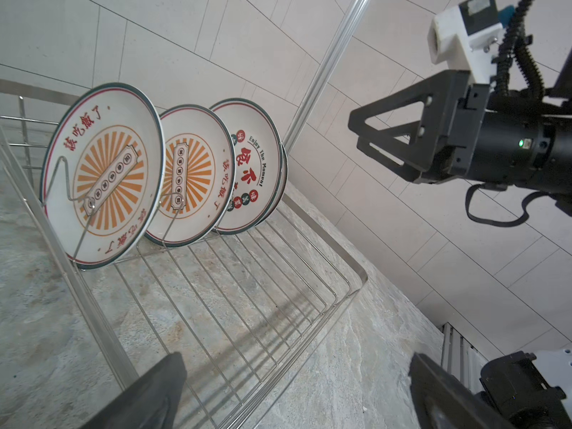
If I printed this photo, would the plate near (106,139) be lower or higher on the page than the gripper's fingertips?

Higher.

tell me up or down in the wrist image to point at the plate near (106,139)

Up.

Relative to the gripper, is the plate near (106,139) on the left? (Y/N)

Y.

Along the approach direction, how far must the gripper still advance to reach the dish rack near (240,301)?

Approximately 20.8 centimetres.

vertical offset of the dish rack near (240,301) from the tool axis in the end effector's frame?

Down 15.9 centimetres.

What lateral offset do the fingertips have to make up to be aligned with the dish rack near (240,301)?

Left 7.9 centimetres.

